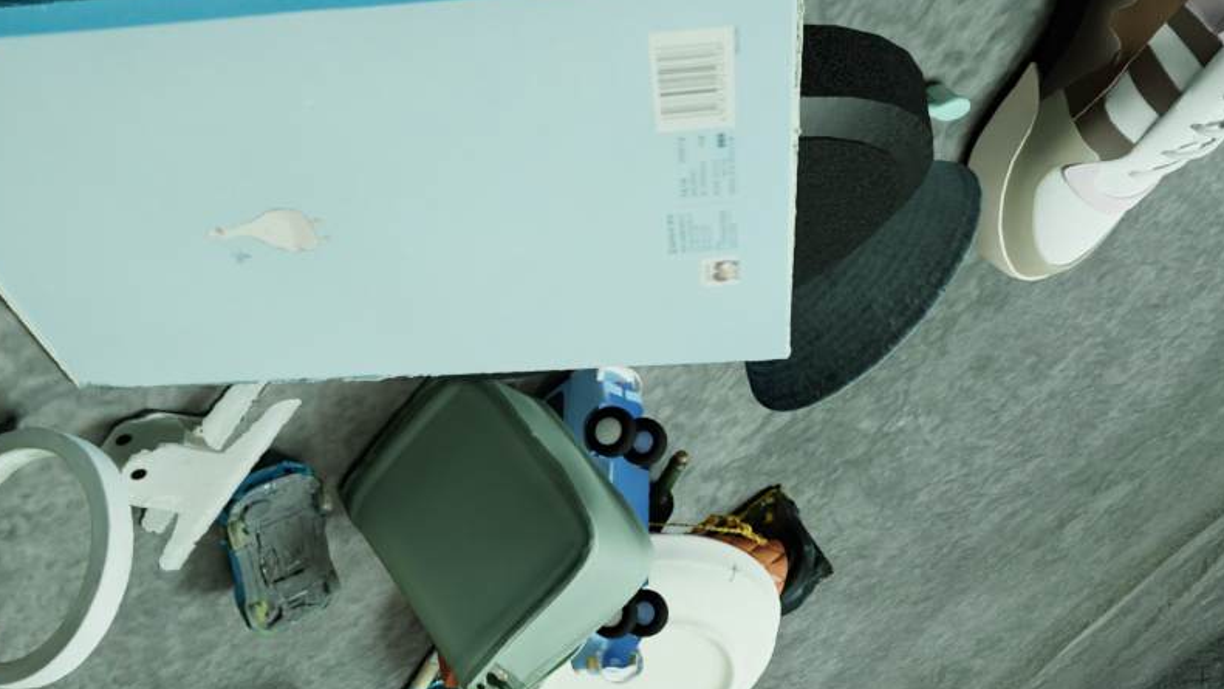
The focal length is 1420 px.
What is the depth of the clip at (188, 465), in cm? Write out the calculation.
Edge pixels: (294, 398), (168, 571)
Real span ~ 8.4 cm
Span in pixels = sqrt((294 - 168)**2 + (571 - 398)**2) = 214 px
Distance = focal length * real span / span in pixels = 1420 * 8.4 / 214 = 55.7 cm
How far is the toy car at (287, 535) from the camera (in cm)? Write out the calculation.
Edge pixels: (264, 464), (296, 621)
Real span ~ 7.2 cm
Span in pixels = sqrt((296 - 264)**2 + (621 - 464)**2) = 160 px
Distance = focal length * real span / span in pixels = 1420 * 7.2 / 160 = 63.9 cm
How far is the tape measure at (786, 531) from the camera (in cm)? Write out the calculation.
Edge pixels: (755, 493), (808, 597)
Real span ~ 7.5 cm
Span in pixels = sqrt((808 - 755)**2 + (597 - 493)**2) = 117 px
Distance = focal length * real span / span in pixels = 1420 * 7.5 / 117 = 91.0 cm
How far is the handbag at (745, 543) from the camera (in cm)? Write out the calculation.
Edge pixels: (438, 660), (789, 561)
Real span ~ 20.4 cm
Span in pixels = sqrt((789 - 438)**2 + (660 - 561)**2) = 365 px
Distance = focal length * real span / span in pixels = 1420 * 20.4 / 365 = 79.4 cm
